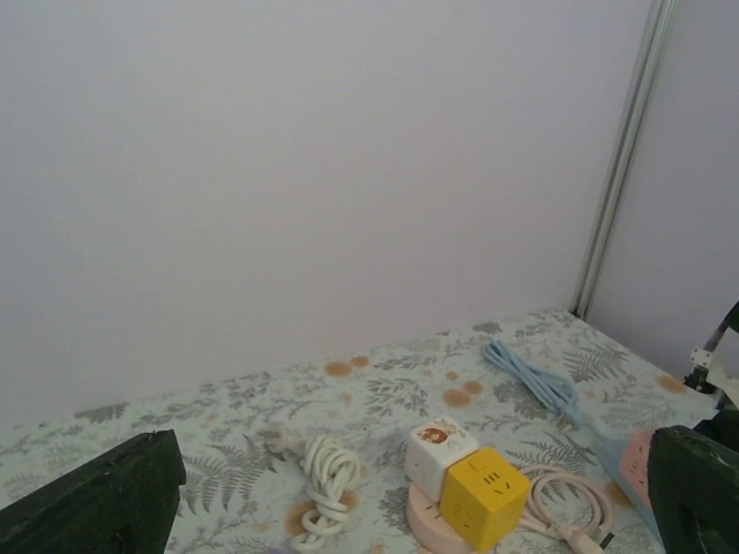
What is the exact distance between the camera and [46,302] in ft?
1.852

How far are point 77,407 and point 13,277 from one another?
0.187 metres

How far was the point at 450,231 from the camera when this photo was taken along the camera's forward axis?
0.779 meters

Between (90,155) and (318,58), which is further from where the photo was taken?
(318,58)

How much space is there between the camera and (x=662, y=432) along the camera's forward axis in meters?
0.087

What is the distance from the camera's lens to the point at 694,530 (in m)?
0.078

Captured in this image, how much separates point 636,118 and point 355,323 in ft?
1.969

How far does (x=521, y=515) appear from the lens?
524 millimetres

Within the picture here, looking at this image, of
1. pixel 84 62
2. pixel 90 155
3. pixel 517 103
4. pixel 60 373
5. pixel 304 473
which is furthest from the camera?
pixel 517 103

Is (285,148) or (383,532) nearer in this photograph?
(383,532)

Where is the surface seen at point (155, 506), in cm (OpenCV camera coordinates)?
(-3.7, 4.0, 8.9)

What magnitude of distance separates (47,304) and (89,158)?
170 millimetres

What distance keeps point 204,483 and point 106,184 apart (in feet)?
1.099

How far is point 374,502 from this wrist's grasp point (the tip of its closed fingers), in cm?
49.1

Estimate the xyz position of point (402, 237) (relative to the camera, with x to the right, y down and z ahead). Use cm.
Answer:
(5.0, -5.9, 74.2)

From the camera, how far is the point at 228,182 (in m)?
0.592

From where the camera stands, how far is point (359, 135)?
0.639 metres

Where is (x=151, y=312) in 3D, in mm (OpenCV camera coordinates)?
(-263, 42, 622)

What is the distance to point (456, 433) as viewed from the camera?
516 mm

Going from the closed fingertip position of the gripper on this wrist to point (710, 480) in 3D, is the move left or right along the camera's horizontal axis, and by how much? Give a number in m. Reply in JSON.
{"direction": "right", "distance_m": 0.043}

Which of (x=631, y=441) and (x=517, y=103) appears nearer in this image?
(x=631, y=441)

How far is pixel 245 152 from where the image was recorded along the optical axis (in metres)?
0.586

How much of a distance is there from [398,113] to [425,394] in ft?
1.276

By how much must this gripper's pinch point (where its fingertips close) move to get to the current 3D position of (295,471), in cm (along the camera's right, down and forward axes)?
(-9.2, 18.7, 47.9)

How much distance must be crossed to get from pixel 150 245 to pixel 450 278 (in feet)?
1.489

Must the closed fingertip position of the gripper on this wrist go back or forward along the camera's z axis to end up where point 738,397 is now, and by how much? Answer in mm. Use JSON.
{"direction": "forward", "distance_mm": 356}

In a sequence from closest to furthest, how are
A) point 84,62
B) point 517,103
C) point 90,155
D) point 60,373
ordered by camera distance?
1. point 84,62
2. point 90,155
3. point 60,373
4. point 517,103
